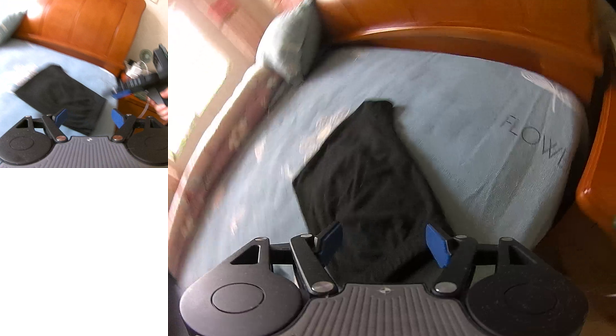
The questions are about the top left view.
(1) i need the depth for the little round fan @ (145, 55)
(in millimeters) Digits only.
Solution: 542
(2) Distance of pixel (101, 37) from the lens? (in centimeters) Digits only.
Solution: 45.3
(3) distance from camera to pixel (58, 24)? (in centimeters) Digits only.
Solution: 45.7
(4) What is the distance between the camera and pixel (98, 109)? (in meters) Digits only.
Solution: 0.286
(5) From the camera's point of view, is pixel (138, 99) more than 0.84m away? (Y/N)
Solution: N
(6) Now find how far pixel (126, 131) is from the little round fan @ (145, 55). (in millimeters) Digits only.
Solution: 657
